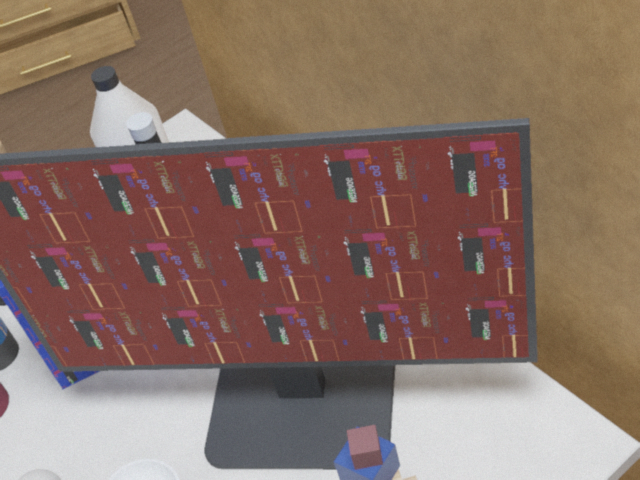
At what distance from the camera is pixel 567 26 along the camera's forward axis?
34.09 inches

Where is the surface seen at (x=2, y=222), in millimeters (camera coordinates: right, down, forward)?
(-314, -17, 983)

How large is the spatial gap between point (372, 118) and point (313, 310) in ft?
1.060

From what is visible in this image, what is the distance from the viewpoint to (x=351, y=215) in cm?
92.4

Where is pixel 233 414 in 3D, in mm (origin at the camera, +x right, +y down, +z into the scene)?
(-104, 209, 1190)

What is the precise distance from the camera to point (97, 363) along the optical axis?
1.157 meters

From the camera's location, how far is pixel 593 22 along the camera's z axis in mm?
837

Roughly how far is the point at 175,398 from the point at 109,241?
12.40 inches

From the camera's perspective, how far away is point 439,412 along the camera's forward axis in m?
1.152

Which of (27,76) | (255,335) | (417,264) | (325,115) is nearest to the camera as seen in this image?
(417,264)

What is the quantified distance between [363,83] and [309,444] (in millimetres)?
440

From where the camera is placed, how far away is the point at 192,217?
949 mm

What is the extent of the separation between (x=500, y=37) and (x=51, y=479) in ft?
2.263

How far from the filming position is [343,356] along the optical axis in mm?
1096

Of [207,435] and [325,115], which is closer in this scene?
[207,435]

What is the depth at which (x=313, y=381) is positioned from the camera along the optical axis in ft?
3.799

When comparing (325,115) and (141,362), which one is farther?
(325,115)

